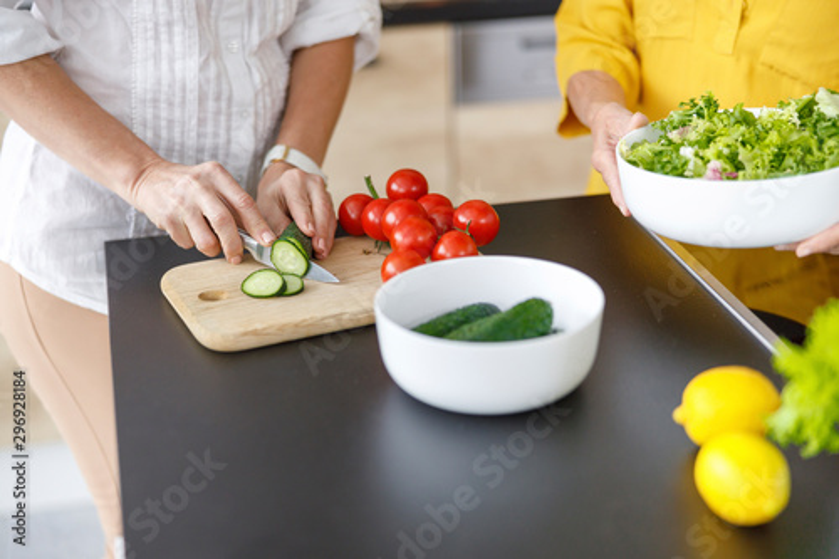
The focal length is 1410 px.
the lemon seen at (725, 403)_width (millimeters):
52
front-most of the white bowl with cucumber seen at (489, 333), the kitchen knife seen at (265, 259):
white bowl with cucumber
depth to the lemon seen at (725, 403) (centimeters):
114
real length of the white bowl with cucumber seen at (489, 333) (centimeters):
19
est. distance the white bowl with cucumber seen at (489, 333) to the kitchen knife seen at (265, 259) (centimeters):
39
